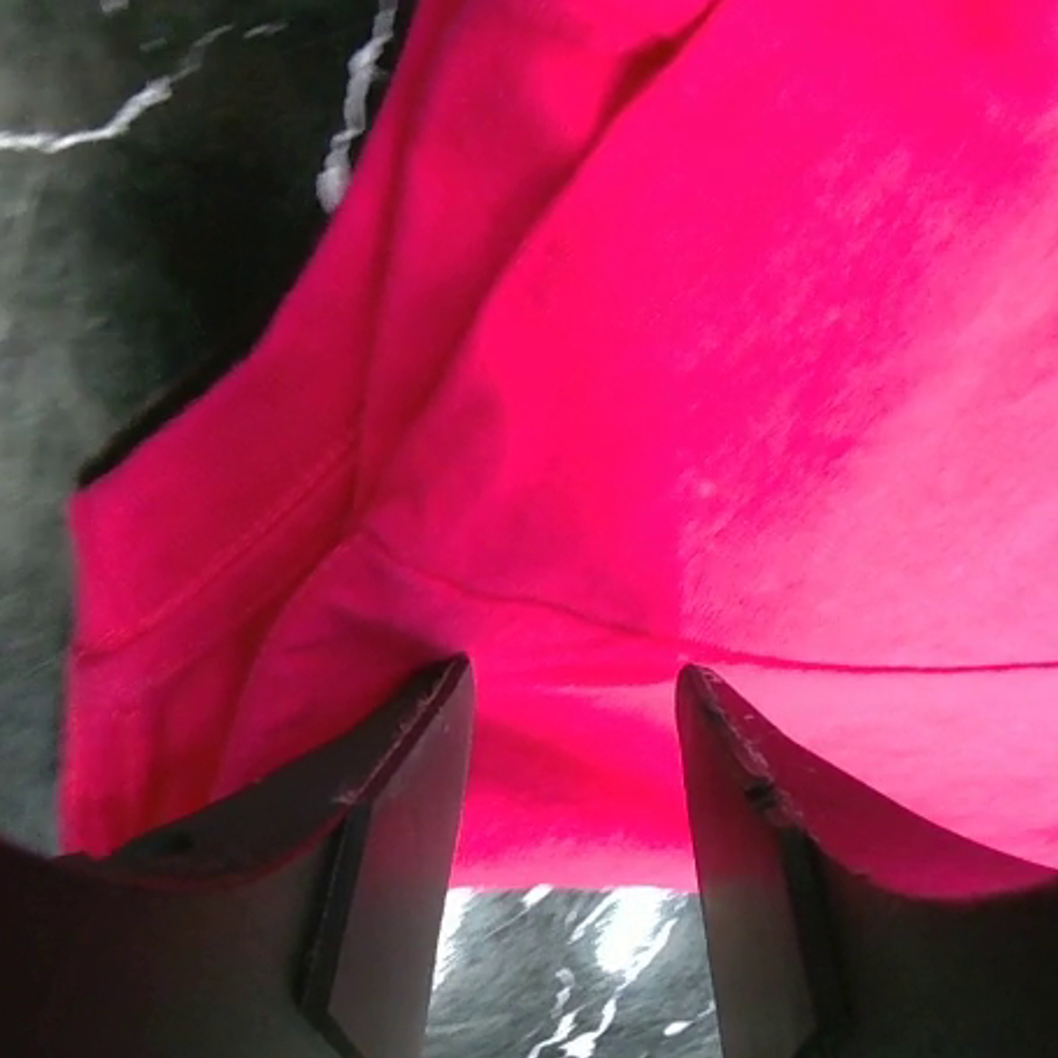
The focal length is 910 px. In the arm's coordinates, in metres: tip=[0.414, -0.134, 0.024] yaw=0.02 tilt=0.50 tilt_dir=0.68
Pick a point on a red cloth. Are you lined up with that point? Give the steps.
Red cloth: at (847, 359)
Where the gripper would land: (566, 681)
Gap right in the picture: about 0.043 m
Gap up in the picture: about 0.051 m
Picture right, in the arm's axes = (cos(yaw), sin(yaw)) = (cos(0.02), sin(0.02)) = (1.000, 0.020)
Picture up, in the arm's axes = (-sin(yaw), cos(yaw)) = (-0.020, 1.000)
Move = gap right * picture right + gap up * picture up = 0.043 * (1.000, 0.020) + 0.051 * (-0.020, 1.000) = (0.042, 0.052) m
Goal = tip + move = (0.414, -0.134) + (0.042, 0.052) = (0.456, -0.082) m
Distance to move = sqrt(0.042^2 + 0.052^2) = 0.067 m
Lined up (within 0.02 m)? 0.067 >= 0.02, so no
